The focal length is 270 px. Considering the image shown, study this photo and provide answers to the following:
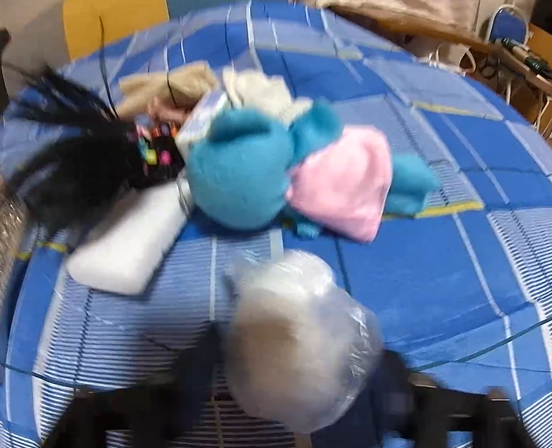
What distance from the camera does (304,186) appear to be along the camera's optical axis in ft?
0.48

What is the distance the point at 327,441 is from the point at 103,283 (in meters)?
0.15

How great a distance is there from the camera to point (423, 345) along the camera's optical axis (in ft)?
0.40

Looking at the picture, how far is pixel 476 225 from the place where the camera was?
170 mm

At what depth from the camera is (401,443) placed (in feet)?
0.30

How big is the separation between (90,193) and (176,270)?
75mm

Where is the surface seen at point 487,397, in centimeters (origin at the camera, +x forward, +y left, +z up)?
(5.2, -6.6, -5.2)

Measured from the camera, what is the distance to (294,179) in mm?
146

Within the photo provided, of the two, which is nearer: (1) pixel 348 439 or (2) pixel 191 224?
(1) pixel 348 439

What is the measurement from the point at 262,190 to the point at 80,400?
12.2 centimetres

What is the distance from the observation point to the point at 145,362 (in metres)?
0.13

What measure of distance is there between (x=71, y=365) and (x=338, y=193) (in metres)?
0.20

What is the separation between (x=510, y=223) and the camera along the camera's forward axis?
17.0 centimetres

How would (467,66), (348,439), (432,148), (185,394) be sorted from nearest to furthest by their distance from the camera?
(185,394)
(348,439)
(432,148)
(467,66)

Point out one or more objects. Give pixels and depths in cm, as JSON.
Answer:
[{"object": "black tag", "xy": [155, 148], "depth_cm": 17.6}]

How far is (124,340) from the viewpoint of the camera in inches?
5.42

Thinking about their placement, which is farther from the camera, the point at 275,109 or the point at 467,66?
the point at 467,66

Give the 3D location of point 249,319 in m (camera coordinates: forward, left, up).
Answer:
(0.106, 0.011, -0.039)
